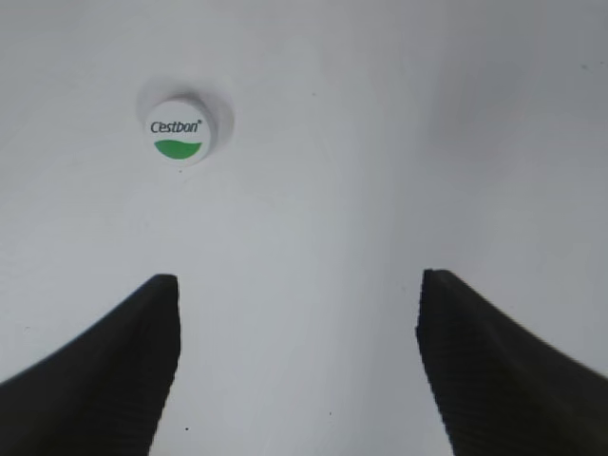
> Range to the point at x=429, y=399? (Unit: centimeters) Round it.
26 centimeters.
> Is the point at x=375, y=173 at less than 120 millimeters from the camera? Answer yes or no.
No
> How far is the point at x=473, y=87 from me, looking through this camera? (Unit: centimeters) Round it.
I'd say 21 centimeters.
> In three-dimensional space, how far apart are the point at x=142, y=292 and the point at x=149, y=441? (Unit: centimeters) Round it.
It comes to 3 centimeters.
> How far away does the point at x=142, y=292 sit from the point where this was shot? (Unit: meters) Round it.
It's 0.10 meters away.
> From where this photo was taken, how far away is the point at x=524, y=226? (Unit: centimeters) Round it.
Roughly 23 centimeters from the viewpoint.
